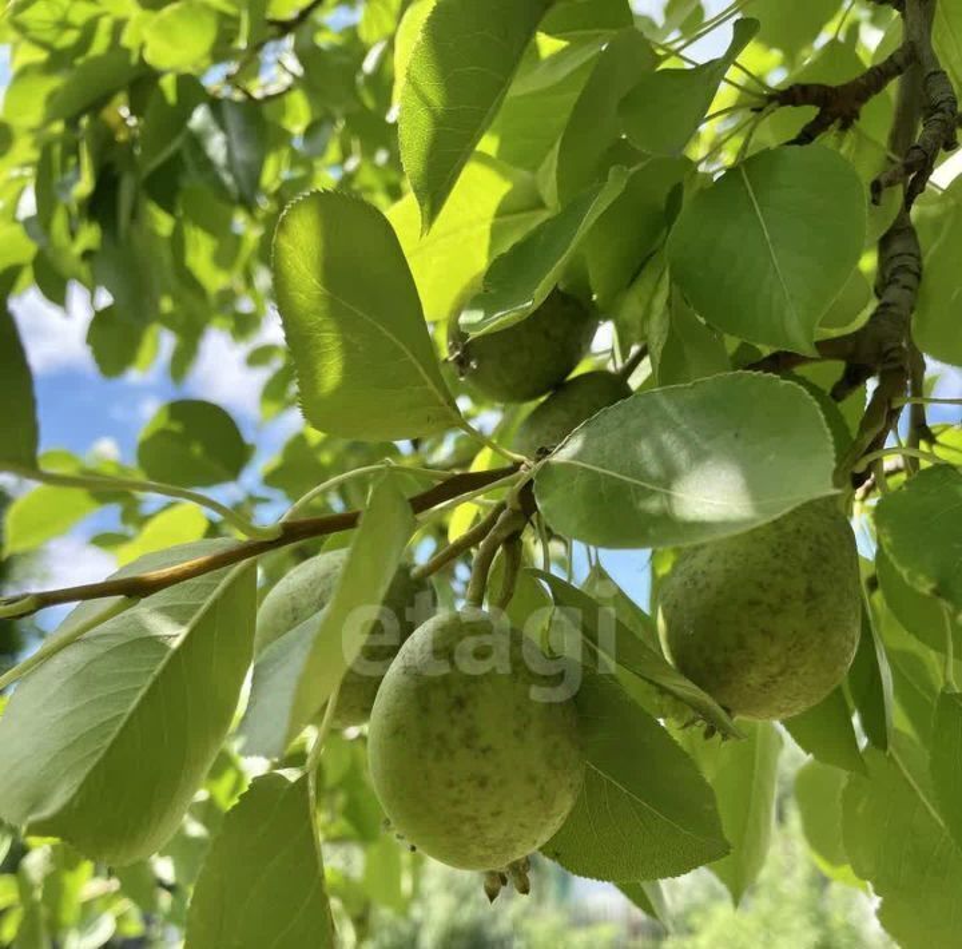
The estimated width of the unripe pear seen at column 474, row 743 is 4 centimetres.
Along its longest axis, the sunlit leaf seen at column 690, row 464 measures 6 centimetres.
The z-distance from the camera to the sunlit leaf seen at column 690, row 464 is 32 centimetres.
